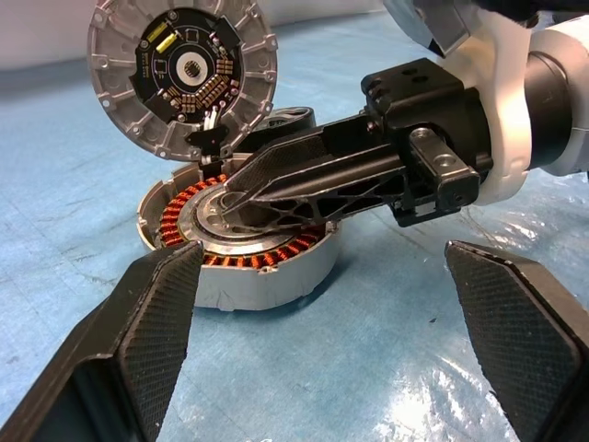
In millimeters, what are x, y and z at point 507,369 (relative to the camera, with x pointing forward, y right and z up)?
(76, 45, -31)

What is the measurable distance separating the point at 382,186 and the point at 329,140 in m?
0.038

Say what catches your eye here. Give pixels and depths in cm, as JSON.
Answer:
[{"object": "motor housing", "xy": [241, 247], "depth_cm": 15.1}]

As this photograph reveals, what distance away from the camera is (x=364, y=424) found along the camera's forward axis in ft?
0.404

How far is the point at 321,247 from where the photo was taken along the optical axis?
0.502 feet

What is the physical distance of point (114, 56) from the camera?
0.495 feet

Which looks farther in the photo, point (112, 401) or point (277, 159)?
point (277, 159)

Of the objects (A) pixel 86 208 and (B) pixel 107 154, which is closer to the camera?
(A) pixel 86 208

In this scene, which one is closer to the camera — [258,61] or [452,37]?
[452,37]

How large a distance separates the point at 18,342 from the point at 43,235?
0.074 m

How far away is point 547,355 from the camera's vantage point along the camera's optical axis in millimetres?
64

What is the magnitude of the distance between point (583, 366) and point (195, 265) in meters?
0.085

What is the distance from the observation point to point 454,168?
0.382ft

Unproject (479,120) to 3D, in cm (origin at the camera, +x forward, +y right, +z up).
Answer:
(13.1, 6.8, 3.8)

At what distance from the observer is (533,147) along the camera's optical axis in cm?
14.1

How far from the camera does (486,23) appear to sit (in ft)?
0.388

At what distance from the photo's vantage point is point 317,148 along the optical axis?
0.164 metres

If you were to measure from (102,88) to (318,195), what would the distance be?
0.339 feet
